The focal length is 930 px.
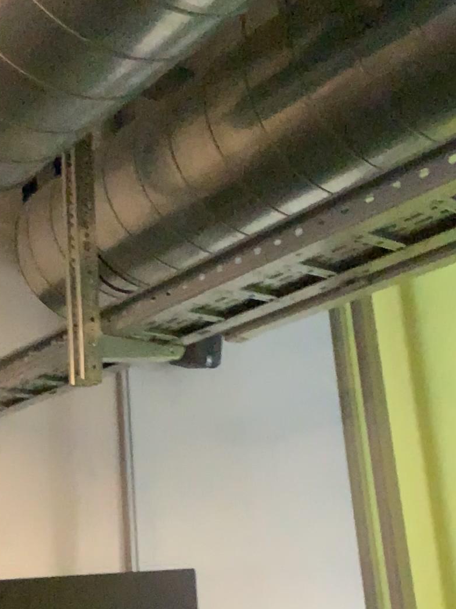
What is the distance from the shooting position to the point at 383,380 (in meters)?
2.24

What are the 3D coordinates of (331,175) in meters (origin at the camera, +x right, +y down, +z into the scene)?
(0.18, -0.23, 1.69)

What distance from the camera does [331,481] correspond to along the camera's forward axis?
12.3ft

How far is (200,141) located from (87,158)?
0.32 meters

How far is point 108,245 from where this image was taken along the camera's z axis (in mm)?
2016

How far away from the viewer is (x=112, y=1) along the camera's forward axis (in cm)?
116

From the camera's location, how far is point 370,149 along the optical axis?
164 centimetres

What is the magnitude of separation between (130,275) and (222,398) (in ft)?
4.69

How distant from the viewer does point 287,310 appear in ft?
5.95

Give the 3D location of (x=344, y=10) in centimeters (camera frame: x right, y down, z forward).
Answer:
(20, -50, 161)

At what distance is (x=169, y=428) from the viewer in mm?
3272

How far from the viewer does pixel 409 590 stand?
209 centimetres

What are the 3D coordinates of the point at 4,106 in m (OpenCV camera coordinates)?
(-0.33, -0.29, 1.38)

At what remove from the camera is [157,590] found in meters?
2.34
